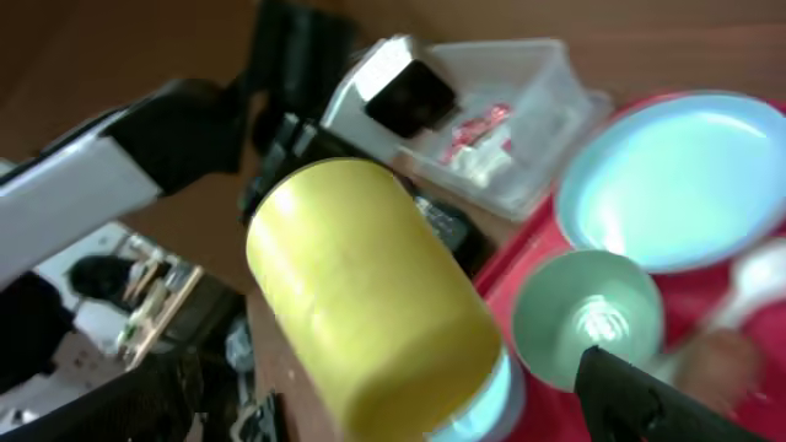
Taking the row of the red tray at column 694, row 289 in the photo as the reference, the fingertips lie below it.
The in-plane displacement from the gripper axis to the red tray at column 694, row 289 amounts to 9.3 inches right and 4.1 inches down.
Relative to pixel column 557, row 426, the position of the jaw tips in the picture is higher.
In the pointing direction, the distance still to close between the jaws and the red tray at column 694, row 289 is 7.4 inches.
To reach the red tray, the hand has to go right.
